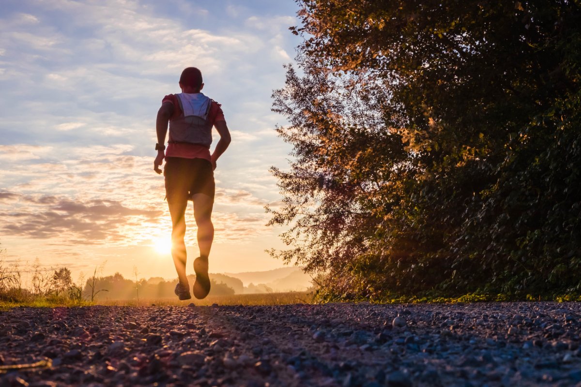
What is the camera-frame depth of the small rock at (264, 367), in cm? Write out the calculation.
Edge pixels: (254, 367), (272, 367)
Real span parallel to the image plane ≈ 8.4 cm
Span in the image = 272 - 254 = 18 px
Focal length ≈ 510 px
Depth = focal length * real span / span in the image = 510 * 8.4 / 18 = 238.0 cm
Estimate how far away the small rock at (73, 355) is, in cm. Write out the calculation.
Edge pixels: (63, 354), (81, 354)
Real span parallel to the image plane ≈ 9.7 cm
Span in the image = 81 - 63 = 18 px
Depth = focal length * real span / span in the image = 510 * 9.7 / 18 = 274.8 cm
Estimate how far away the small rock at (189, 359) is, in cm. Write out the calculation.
Edge pixels: (177, 358), (205, 359)
Real span parallel to the image plane ≈ 14.3 cm
Span in the image = sqrt((205 - 177)^2 + (359 - 358)^2) = 28 px
Depth = focal length * real span / span in the image = 510 * 14.3 / 28 = 260.5 cm
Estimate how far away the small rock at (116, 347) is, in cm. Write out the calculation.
Edge pixels: (107, 348), (124, 344)
Real span parallel to the image plane ≈ 10.1 cm
Span in the image = sqrt((124 - 107)^2 + (348 - 344)^2) = 17 px
Depth = focal length * real span / span in the image = 510 * 10.1 / 17 = 303.0 cm
